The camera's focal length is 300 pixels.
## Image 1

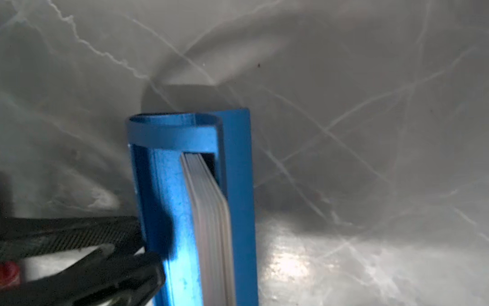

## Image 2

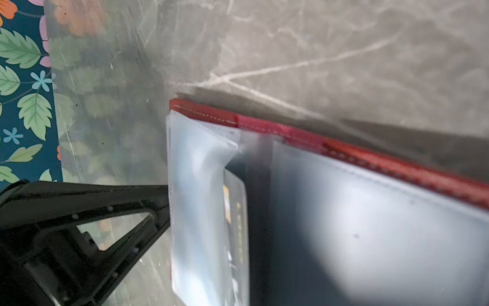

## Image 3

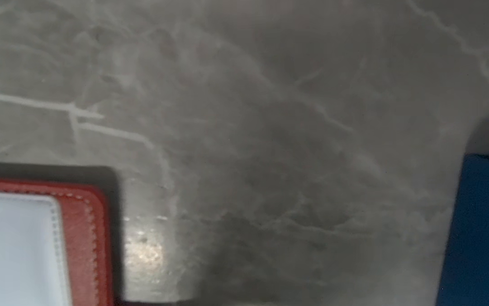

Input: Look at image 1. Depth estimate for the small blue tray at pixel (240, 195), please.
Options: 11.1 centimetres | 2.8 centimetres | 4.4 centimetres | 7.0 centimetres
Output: 11.1 centimetres
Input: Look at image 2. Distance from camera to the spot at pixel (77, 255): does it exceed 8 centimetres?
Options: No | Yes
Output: Yes
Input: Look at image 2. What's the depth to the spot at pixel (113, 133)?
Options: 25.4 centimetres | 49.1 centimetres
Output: 25.4 centimetres
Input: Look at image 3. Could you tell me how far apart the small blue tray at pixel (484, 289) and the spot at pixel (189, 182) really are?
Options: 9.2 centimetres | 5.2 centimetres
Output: 9.2 centimetres
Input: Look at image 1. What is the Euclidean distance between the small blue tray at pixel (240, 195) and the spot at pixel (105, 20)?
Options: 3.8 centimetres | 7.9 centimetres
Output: 7.9 centimetres
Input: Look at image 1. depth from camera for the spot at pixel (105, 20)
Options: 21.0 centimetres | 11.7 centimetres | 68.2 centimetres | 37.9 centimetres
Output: 11.7 centimetres
